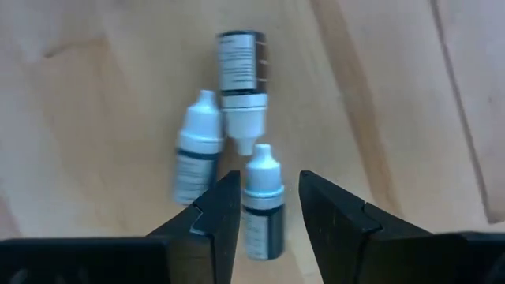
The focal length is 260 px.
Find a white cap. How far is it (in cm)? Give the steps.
Pixel: (200, 135)
Edge pixels: (200, 91), (200, 152)
Span in pixels = 152 − 91 = 61 px
True span ≈ 2.6 cm
Distance from the camera = focal length × true span / span in pixels = 260 × 2.6 / 61 = 11.1 cm
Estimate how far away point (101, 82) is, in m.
0.118
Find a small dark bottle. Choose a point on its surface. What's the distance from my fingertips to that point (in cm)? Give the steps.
Where the fingertips would meet: at (276, 184), depth ≈ 10.9 cm
Small dark bottle: at (263, 192), depth ≈ 10.5 cm
Forward = object depth − fingertip depth = 10.5 − 10.9 = -0.4 cm
Right of the fingertips ≈ -0.5 cm
Down from the fingertips ≈ 0.3 cm
Total distance = √(forward² + right² + down²) = √((-0.4)² + (-0.5)² + 0.3²) = 0.7 cm
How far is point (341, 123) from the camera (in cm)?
11.2
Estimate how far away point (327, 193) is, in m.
0.084
